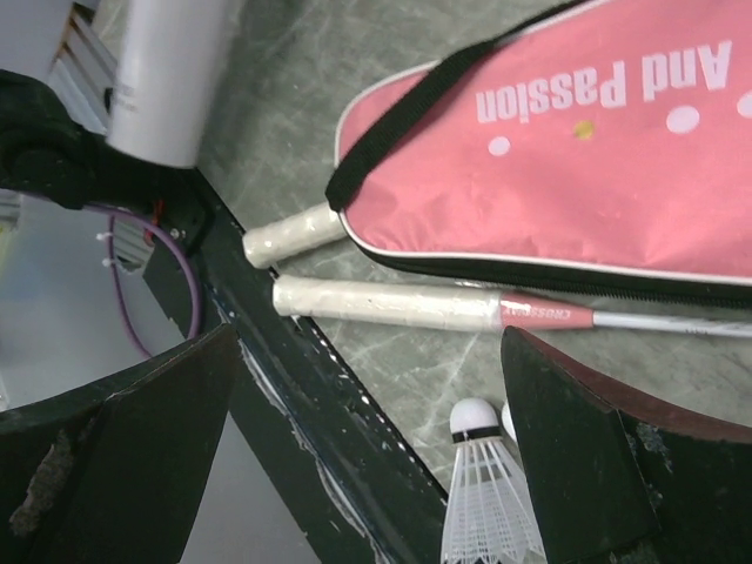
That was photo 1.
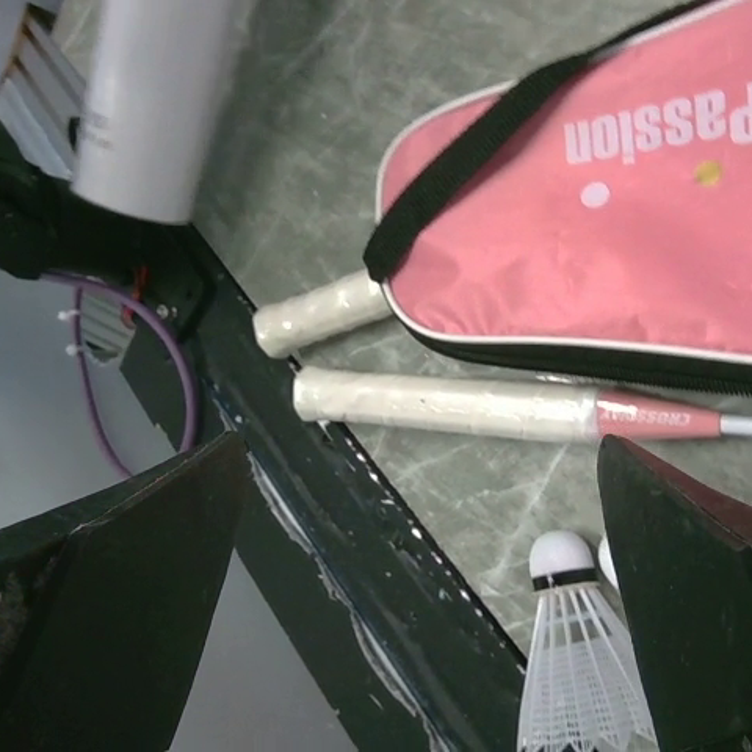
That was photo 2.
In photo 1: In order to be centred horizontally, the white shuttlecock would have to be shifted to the left.
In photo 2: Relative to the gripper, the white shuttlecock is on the right.
